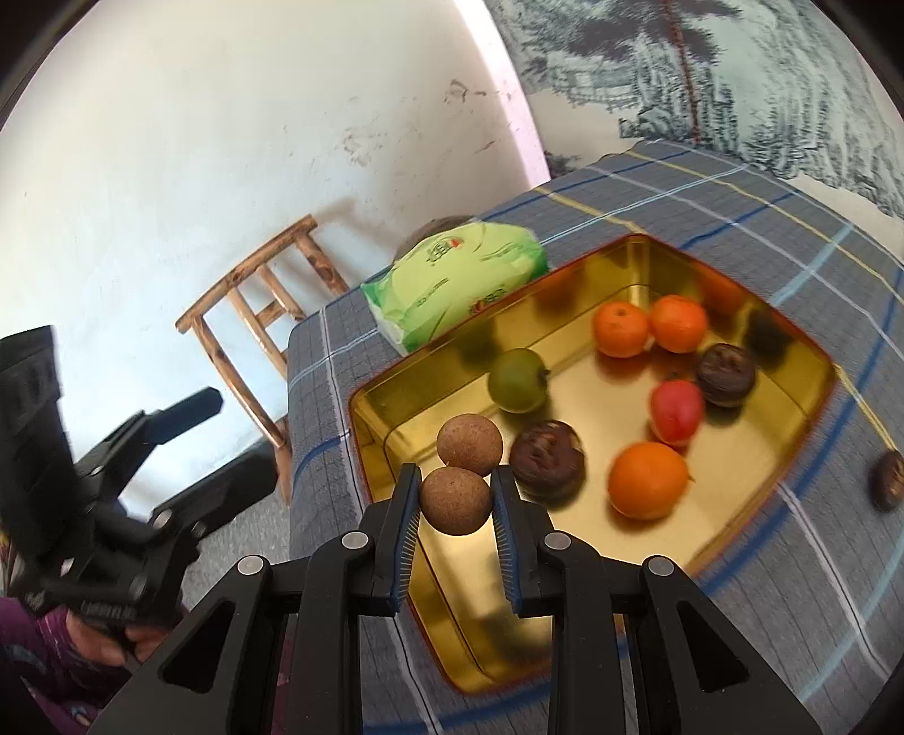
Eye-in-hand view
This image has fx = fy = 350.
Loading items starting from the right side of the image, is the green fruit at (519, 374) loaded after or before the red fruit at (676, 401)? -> After.
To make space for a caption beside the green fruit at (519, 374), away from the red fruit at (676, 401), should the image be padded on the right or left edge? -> Left.
